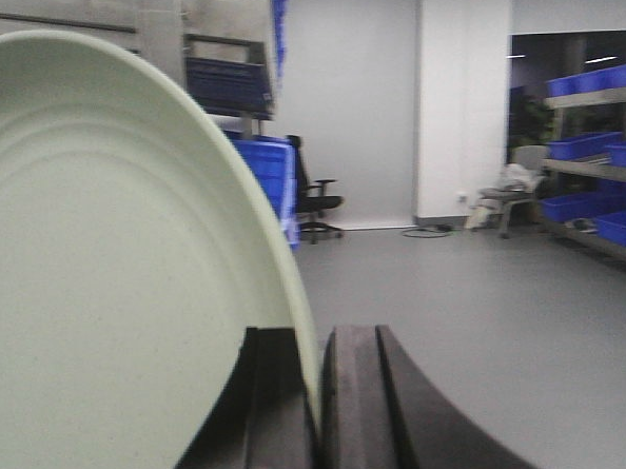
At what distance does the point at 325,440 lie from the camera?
0.08m

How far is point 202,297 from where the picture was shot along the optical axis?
147 millimetres

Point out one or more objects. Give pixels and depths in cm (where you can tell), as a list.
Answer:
- pale mint-green plate [119,291]: 15.8 cm
- office chair [316,201]

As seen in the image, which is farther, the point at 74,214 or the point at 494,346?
the point at 494,346

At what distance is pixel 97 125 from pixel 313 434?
0.12m

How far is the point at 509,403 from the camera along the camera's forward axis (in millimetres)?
1930

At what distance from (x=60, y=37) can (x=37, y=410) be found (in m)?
0.11

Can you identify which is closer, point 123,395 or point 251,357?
point 251,357

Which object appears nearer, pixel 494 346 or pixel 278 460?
pixel 278 460

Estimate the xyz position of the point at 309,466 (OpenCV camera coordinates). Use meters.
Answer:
(-0.001, 0.033, 0.075)

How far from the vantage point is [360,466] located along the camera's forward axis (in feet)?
0.25

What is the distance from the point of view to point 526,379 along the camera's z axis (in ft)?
6.85

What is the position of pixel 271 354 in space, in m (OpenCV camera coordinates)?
(-0.008, 0.023, 0.102)

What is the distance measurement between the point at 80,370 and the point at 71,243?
3.9 centimetres

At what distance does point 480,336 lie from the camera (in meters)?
2.53

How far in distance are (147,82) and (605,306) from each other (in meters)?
3.21

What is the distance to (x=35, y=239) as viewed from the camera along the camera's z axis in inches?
6.65

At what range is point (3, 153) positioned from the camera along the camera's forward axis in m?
0.17
